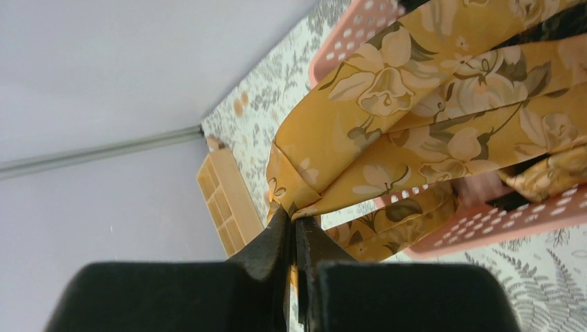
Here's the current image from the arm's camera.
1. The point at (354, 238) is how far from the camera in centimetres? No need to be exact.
approximately 19 cm
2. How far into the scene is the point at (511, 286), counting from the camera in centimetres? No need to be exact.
approximately 28 cm
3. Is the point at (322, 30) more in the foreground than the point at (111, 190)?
yes
